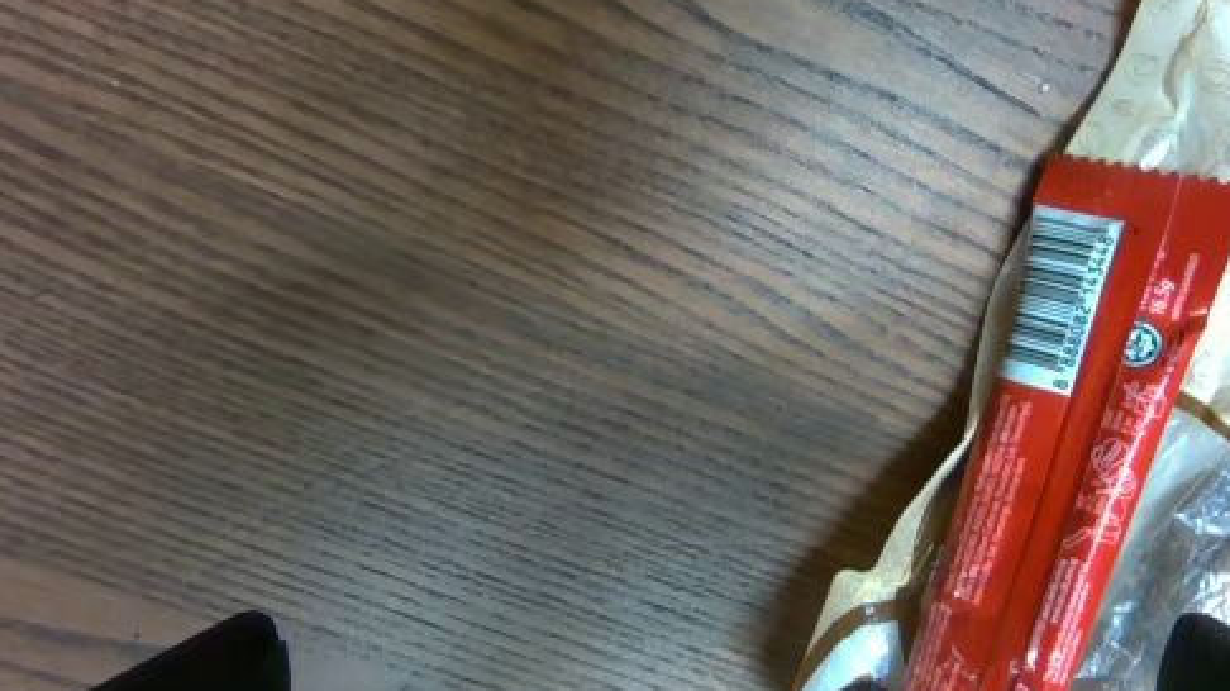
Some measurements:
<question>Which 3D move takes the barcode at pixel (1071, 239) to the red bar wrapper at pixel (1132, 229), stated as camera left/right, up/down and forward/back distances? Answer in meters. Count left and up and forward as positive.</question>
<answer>-0.009, 0.001, -0.005</answer>
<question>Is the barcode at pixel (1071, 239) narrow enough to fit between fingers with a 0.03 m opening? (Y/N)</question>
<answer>Y</answer>
